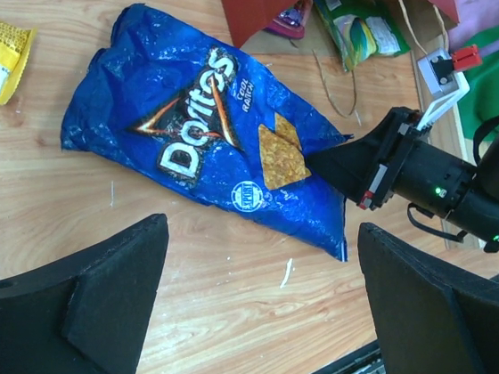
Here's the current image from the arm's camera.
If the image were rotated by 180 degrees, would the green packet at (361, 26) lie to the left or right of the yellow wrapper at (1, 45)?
left
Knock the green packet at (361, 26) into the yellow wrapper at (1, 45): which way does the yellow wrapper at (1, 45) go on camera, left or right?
left
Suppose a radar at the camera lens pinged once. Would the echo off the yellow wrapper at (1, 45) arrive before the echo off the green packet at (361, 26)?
yes
